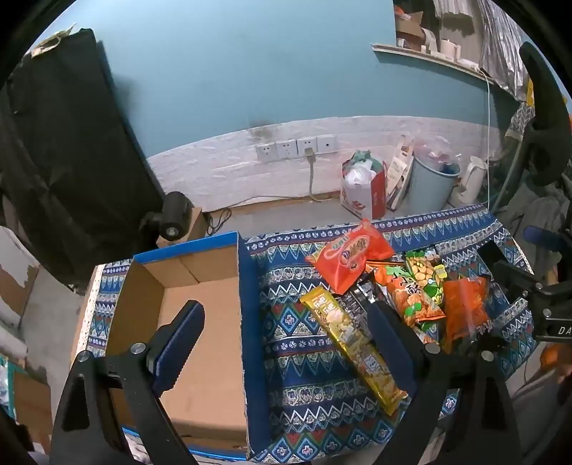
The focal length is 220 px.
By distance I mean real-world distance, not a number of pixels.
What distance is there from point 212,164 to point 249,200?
0.849ft

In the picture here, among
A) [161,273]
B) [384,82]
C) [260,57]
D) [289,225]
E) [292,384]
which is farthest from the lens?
[289,225]

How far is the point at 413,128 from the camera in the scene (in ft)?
2.659

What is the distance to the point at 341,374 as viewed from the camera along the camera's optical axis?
0.264 meters

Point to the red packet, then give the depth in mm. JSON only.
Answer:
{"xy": [349, 259], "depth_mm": 359}

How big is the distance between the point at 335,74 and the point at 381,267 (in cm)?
72.5

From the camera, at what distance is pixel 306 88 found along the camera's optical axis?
0.701 m

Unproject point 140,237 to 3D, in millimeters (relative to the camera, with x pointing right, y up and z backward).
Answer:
(-604, -15, -773)

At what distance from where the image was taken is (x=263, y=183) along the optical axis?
100.4cm

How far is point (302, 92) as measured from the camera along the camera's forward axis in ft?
2.342

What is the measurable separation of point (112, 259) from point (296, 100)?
895mm

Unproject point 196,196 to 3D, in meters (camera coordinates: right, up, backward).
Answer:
(-0.439, 0.181, -1.010)

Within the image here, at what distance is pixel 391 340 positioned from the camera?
0.079 metres

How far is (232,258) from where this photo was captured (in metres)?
0.367

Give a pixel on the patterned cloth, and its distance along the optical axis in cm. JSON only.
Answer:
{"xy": [308, 361], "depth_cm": 27.5}

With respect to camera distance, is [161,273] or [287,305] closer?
[287,305]

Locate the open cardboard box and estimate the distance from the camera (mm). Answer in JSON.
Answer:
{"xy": [220, 339], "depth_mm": 332}

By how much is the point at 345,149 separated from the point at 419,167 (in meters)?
0.334

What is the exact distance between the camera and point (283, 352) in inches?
11.36

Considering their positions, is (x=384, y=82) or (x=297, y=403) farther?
(x=384, y=82)

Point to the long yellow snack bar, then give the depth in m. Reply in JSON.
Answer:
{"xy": [353, 349], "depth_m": 0.261}
